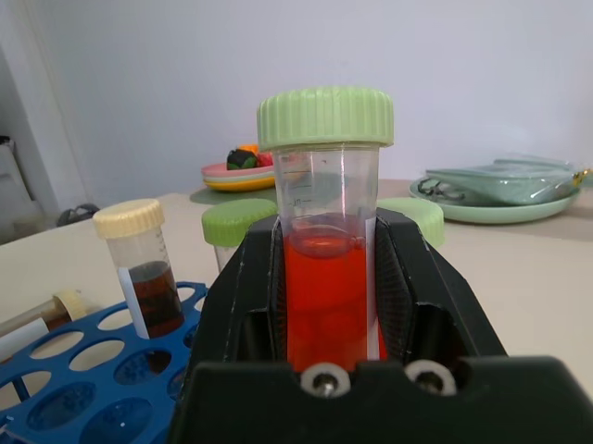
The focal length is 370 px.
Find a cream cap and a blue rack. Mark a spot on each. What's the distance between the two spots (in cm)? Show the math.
Cream cap: at (131, 217), depth ≈ 20.0 cm
Blue rack: at (120, 401), depth ≈ 16.5 cm
Difference across the image ≈ 8.4 cm
Depth difference = 20.0 - 16.5 = 3.5 cm
Straight-line distance = √(difference across the image² + depth difference²) = √(8.4² + 3.5²) = 9.1 cm
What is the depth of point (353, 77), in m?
0.684
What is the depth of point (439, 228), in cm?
14.1
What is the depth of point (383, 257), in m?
0.083
